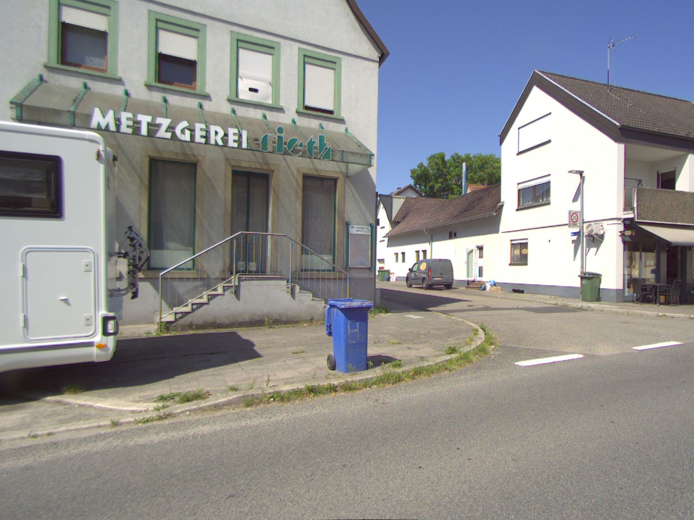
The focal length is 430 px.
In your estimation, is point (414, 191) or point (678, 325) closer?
point (678, 325)

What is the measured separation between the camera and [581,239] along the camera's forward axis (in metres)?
17.2

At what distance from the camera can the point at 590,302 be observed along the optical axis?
14381 millimetres

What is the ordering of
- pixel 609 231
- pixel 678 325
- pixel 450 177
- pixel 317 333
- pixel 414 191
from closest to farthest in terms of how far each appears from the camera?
pixel 317 333
pixel 678 325
pixel 609 231
pixel 414 191
pixel 450 177

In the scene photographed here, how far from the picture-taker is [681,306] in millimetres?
13626

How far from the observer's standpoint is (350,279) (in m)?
11.3

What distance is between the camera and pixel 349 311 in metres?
5.48

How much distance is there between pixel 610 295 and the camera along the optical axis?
15.8 m

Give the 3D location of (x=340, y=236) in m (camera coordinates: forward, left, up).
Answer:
(11.25, 0.17, 0.60)

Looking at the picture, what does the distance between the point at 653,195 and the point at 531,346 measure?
12.4 meters

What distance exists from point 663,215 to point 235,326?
16200 millimetres

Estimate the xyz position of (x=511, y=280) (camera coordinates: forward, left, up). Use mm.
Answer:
(21657, -8534, -1033)

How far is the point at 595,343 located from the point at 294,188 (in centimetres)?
738

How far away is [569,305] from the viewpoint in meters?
14.4

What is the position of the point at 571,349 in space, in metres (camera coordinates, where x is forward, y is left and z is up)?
(7.23, -3.93, -1.51)

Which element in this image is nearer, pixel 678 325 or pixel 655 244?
pixel 678 325

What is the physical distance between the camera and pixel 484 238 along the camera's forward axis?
2405cm

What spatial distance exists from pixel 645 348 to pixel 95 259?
8688 mm

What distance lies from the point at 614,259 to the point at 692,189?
14.6ft

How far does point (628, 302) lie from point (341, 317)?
44.5 feet

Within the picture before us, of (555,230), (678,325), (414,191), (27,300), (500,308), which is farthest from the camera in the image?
(414,191)

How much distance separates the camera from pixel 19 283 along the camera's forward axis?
4.57 m
